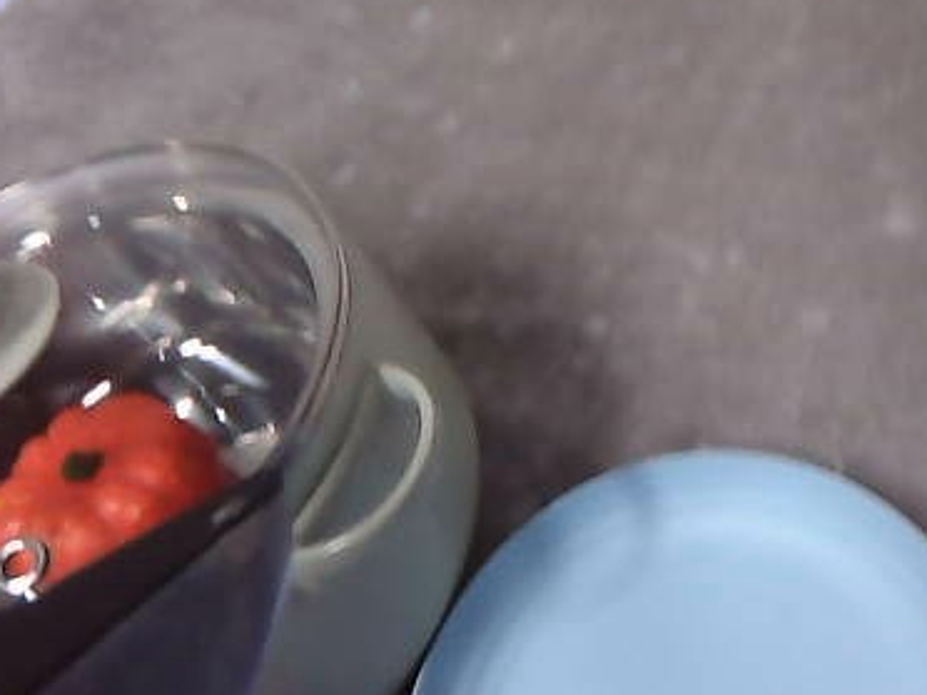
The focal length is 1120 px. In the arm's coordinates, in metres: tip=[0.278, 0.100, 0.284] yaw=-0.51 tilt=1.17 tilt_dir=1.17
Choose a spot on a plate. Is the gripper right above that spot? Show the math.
Plate: at (728, 661)
Where the gripper would land: below the picture
Offset right in the picture ≈ 0.016 m
Offset up in the picture ≈ -0.036 m (measured parallel to the ground, though from here the point appears above the landing spot)
Picture right, in the arm's axes = (cos(yaw), sin(yaw)) = (cos(-0.51), sin(-0.51)) = (0.873, -0.488)
Picture up, in the arm's axes = (-sin(yaw), cos(yaw)) = (0.488, 0.873)
Move = offset right · picture right + offset up · picture up = 0.016 · (0.873, -0.488) + (-0.036) · (0.488, 0.873) = (-0.004, -0.039) m
Target = tip + move = (0.278, 0.100) + (-0.004, -0.039) = (0.274, 0.061) m
Length of the move = √((-0.004)² + (-0.039)²) = 0.039 m
Lined up (within 0.02 m)? 0.039 ≥ 0.02, so no
